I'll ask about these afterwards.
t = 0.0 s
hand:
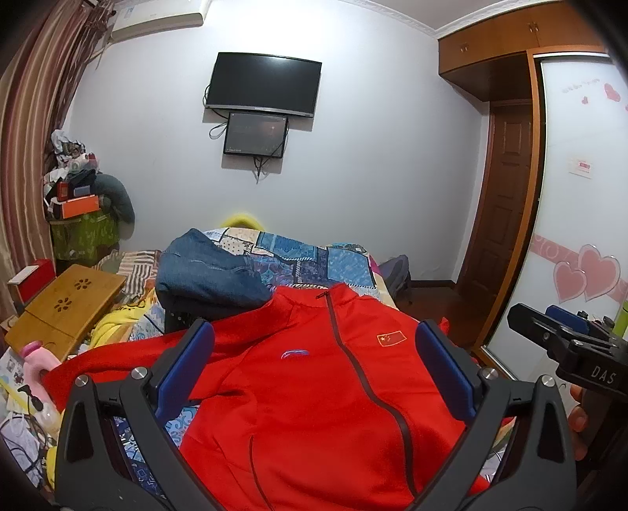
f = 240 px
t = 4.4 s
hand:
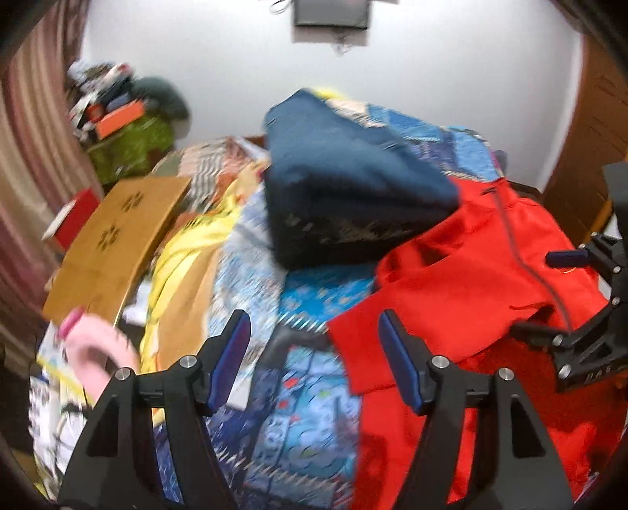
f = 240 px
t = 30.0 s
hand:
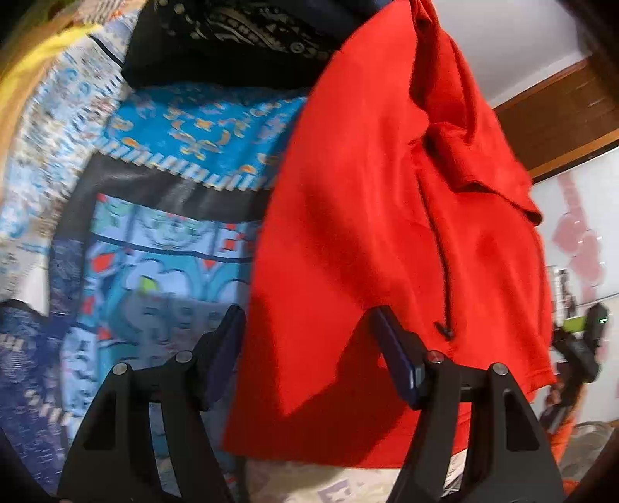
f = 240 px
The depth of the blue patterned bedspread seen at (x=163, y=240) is 13.7 centimetres.
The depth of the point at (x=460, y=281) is 14.4 centimetres.
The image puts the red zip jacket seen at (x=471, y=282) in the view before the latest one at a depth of 25.5 centimetres.
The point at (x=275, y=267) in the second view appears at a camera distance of 36.4 centimetres.
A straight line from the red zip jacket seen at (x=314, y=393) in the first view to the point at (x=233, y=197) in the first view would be 141.5 centimetres long.
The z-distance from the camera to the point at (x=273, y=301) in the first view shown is 47.4 centimetres.
